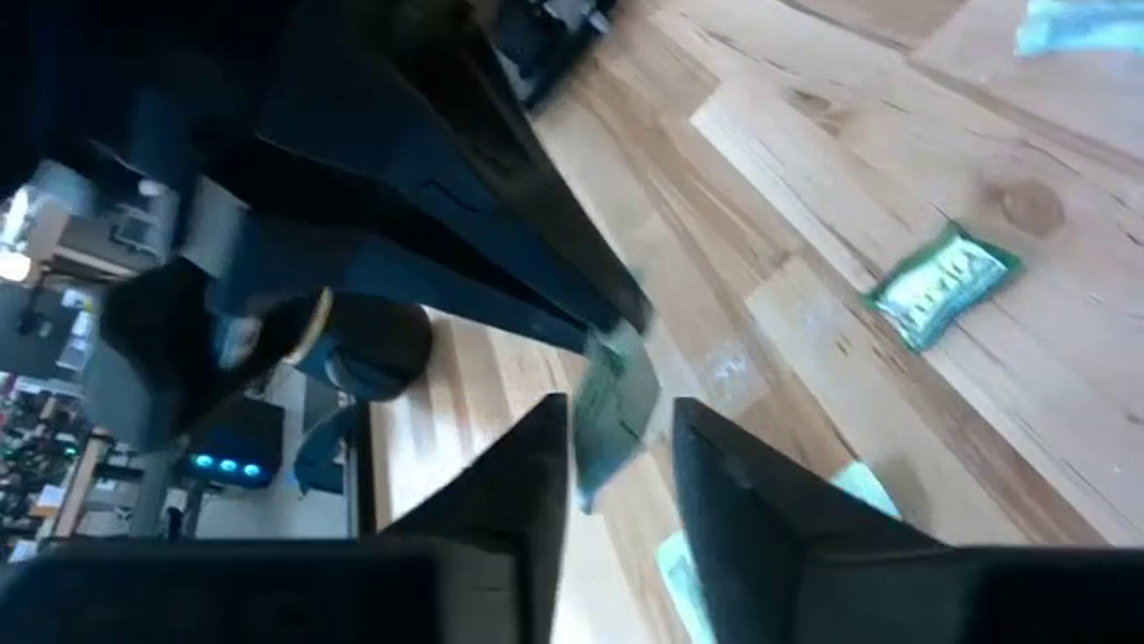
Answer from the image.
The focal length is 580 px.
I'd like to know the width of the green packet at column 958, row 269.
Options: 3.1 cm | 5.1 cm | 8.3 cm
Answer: 3.1 cm
